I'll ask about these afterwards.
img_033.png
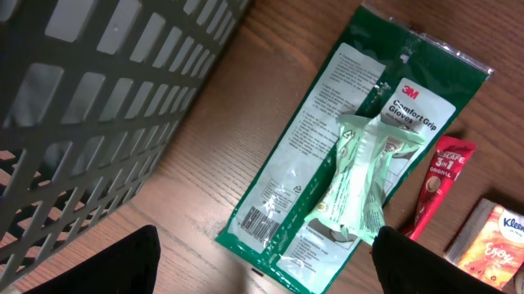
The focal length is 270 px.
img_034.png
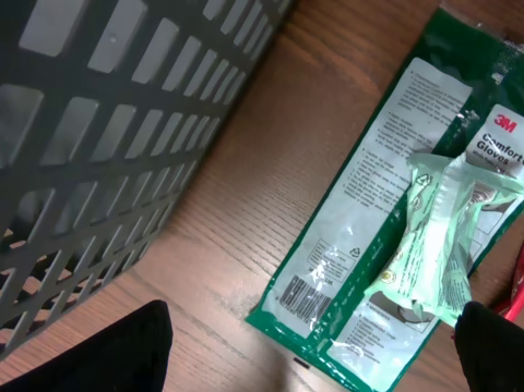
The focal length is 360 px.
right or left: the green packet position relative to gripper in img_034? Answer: right
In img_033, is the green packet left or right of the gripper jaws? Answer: right
